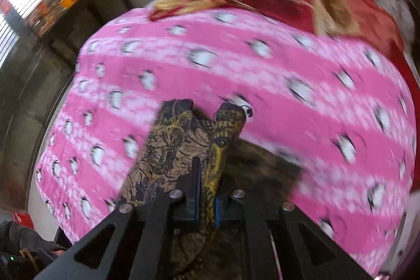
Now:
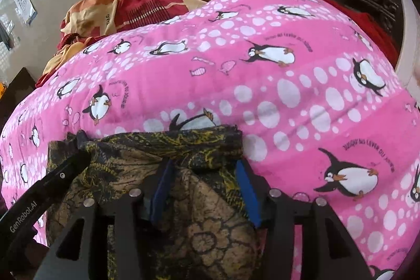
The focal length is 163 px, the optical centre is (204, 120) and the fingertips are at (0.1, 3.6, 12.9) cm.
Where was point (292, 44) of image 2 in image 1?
[360, 151]
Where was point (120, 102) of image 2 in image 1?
[262, 124]
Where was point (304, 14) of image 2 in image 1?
[386, 127]
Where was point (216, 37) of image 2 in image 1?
[331, 104]
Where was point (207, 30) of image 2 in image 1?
[329, 89]
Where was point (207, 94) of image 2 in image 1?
[305, 152]
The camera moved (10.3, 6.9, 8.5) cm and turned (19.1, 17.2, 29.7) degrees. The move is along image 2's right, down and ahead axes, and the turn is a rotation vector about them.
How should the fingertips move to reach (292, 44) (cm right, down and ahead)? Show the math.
In image 1: (360, 151)
Lens distortion: too large to triangulate
Depth ≈ 13.2 cm
Right of the camera ≈ 8.8 cm
Down from the camera ≈ -7.6 cm
Offset = (right, down, depth) - fingertips = (8.8, -7.6, 13.2) - (0.1, 3.6, 12.9) = (8.7, -11.2, 0.3) cm
If I closed now, would that point be between the fingertips? no
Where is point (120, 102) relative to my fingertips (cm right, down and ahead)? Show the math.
In image 1: (262, 124)
Lens distortion: too large to triangulate
Depth ≈ 13.8 cm
Right of the camera ≈ -7.9 cm
Down from the camera ≈ -1.8 cm
Offset = (right, down, depth) - fingertips = (-7.9, -1.8, 13.8) - (0.1, 3.6, 12.9) = (-8.0, -5.4, 0.9) cm
If I closed now, would that point be between the fingertips? no
